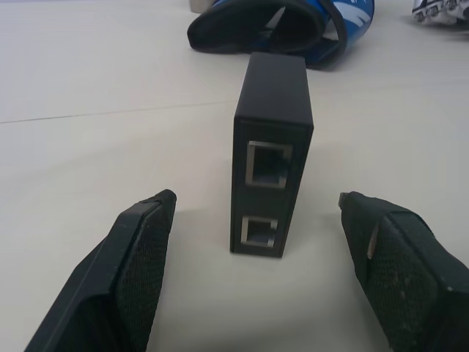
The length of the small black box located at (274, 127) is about 2.9 inches.
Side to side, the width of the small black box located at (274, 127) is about 0.8 inches.
